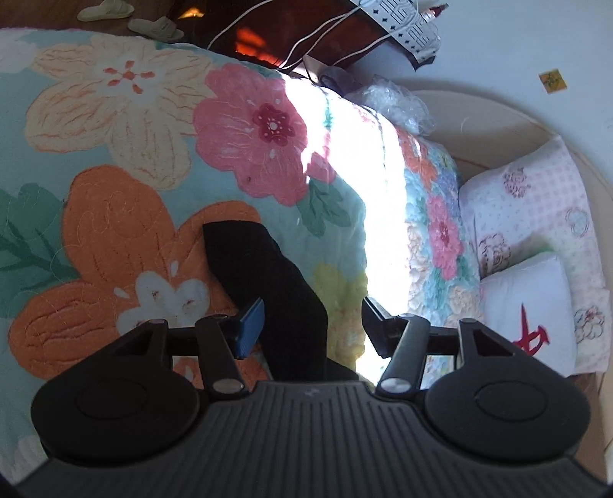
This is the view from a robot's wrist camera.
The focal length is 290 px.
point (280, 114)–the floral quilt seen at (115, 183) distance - 16.0 centimetres
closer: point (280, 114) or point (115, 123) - Point (115, 123)
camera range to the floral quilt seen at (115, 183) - 12.7 centimetres
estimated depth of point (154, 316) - 12.6 centimetres
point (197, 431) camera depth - 4.6 centimetres
